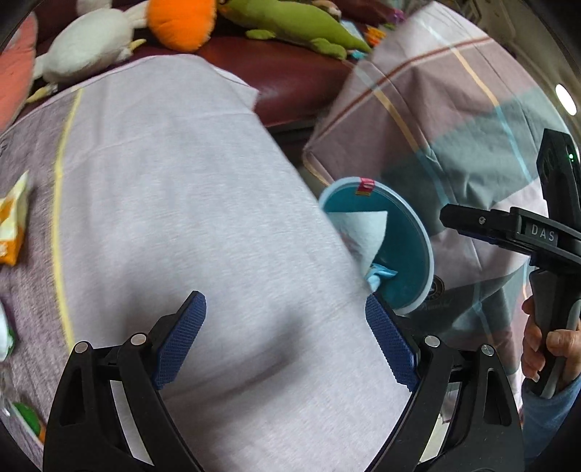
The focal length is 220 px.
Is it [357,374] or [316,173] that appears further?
[316,173]

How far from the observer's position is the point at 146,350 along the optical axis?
0.202ft

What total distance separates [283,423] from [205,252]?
0.486 ft

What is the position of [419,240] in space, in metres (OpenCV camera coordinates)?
(0.242, 0.008, 0.349)

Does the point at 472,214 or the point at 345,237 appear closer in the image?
the point at 472,214

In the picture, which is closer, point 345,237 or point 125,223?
point 125,223

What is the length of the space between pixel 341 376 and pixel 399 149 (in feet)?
1.202

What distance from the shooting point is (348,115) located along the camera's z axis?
1.146ft

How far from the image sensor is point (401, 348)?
0.226 ft

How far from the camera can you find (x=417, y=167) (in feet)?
1.080

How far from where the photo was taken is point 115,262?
13.9cm

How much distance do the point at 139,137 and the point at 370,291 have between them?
0.291 m

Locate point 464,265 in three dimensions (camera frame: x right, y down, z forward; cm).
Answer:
(32.5, 5.3, 30.4)

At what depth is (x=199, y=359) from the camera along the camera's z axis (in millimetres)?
131

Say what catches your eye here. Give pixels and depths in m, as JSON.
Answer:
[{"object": "pale cloth", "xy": [182, 182], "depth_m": 0.185}]

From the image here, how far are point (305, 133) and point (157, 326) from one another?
627 millimetres

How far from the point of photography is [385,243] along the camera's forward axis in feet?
1.387

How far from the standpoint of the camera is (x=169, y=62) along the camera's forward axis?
0.856ft
